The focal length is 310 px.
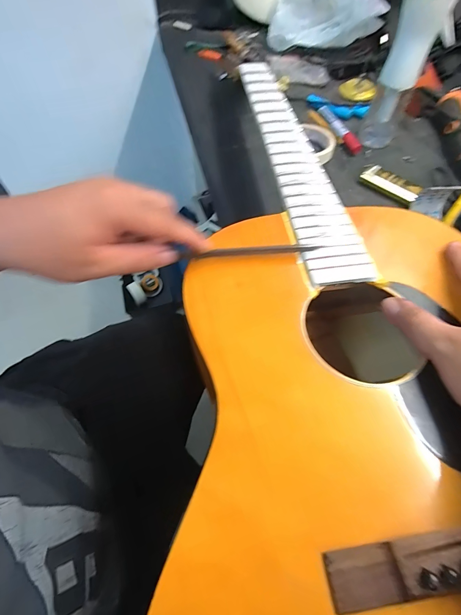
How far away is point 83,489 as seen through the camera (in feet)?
1.085

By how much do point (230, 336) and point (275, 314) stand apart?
0.041 meters

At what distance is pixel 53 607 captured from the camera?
0.764 feet

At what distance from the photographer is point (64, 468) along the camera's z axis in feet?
1.071

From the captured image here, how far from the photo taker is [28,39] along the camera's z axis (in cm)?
104.3

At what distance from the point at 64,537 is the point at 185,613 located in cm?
18.0

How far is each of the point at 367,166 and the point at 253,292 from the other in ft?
1.195

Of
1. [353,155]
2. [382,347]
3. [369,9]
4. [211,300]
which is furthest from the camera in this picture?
[369,9]

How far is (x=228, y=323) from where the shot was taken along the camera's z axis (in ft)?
0.827

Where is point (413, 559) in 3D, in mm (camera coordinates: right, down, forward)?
(98, 135, 166)

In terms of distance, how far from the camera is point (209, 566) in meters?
0.175

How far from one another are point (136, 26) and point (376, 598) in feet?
3.485

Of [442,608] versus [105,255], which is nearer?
[442,608]

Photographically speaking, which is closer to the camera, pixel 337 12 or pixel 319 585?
pixel 319 585

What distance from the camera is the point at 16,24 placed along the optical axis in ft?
3.348

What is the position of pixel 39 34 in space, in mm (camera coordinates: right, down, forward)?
(-654, -935, 1064)

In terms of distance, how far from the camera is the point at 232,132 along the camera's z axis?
571 millimetres

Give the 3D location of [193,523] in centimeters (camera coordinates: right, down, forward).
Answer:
(-2.2, 12.7, 18.3)

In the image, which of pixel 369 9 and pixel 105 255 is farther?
pixel 369 9

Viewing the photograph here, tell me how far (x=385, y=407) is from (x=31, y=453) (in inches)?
12.57

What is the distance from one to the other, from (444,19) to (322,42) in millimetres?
375

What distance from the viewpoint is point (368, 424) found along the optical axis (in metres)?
0.207

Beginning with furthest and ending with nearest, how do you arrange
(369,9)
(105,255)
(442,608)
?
1. (369,9)
2. (105,255)
3. (442,608)
